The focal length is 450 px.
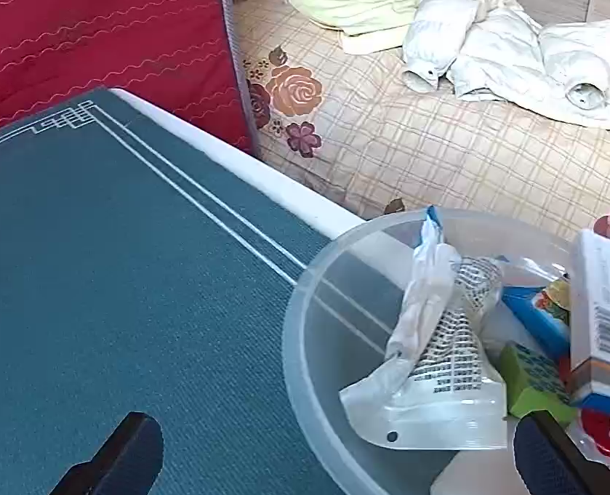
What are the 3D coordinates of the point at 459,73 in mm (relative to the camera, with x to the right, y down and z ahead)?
(327, -385, 888)

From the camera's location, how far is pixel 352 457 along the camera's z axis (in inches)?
5.94

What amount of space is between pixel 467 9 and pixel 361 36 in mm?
255

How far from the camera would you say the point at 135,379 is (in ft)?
0.709

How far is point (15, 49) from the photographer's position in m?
0.507

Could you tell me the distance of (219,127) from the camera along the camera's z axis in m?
0.805

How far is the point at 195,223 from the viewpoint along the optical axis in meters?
0.315

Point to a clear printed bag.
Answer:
[438,357]

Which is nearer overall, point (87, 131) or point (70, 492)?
point (70, 492)

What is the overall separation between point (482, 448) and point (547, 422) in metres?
0.078

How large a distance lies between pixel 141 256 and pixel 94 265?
0.033 m

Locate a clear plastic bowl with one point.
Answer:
[315, 357]

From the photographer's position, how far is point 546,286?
0.271 metres

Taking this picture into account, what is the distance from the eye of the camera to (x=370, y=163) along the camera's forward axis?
93.8cm

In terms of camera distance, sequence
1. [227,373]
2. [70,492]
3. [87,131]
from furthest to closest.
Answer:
[87,131] > [227,373] > [70,492]

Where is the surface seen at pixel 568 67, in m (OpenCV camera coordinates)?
(0.558, -0.409, 0.802)

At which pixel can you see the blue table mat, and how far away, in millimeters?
[83,286], 265 millimeters

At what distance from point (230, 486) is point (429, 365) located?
103mm

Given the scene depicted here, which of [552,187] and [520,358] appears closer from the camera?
[520,358]

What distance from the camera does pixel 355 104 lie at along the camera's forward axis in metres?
0.947
